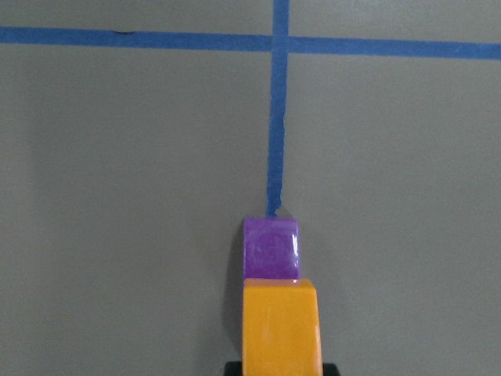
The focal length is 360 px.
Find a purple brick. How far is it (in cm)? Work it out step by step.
Pixel: (270, 238)
Edges: (243, 247), (298, 247)
Apparent size = 298 - 243 = 55 px
True size: about 3.1 cm
Distance from the camera = focal length * true size / apparent size = 360 * 3.1 / 55 = 20.3 cm
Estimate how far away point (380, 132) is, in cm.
22.6
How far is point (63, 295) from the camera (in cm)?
22.9
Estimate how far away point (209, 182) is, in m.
0.23
